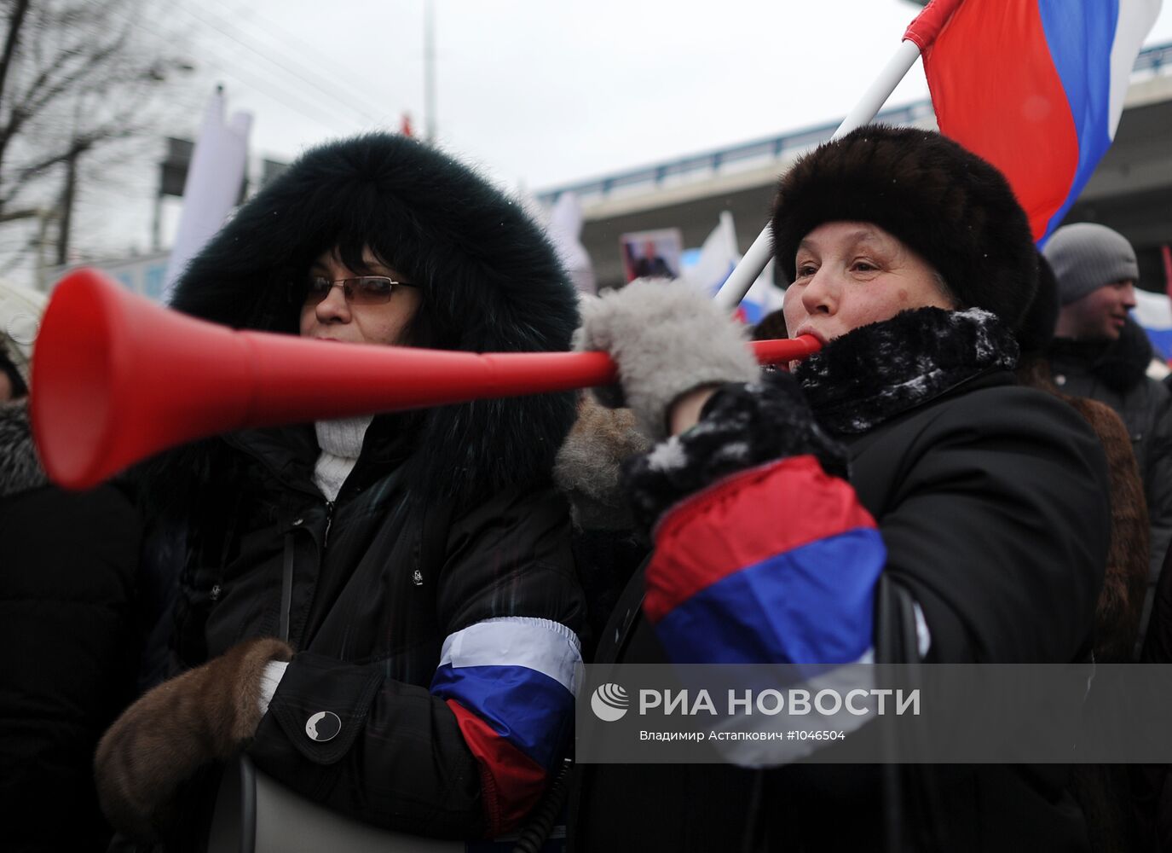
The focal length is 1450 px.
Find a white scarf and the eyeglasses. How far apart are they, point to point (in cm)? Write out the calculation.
White scarf: at (337, 452), depth ~ 156.7 cm
Eyeglasses: at (353, 289), depth ~ 157.3 cm
Gap in the image plane ~ 17.7 cm
Depth gap = 157.3 - 156.7 = 0.6 cm
Distance = sqrt(gap in the image plane**2 + depth gap**2) = sqrt(17.7**2 + 0.6**2) = 17.7 cm
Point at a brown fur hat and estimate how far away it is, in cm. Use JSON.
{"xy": [915, 211], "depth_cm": 136.9}
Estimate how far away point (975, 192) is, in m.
1.382
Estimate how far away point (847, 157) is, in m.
1.418
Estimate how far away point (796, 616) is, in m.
1.091
